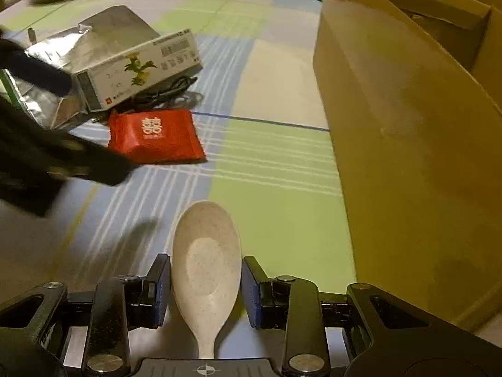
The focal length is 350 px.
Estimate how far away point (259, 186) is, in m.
0.23
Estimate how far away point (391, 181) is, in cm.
14.6
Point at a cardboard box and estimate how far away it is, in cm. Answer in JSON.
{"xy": [455, 165], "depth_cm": 9.3}
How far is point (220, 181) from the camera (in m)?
0.23
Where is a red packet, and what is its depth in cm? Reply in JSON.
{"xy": [159, 136], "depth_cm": 24.3}
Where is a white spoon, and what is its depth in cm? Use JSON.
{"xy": [207, 258], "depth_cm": 15.0}
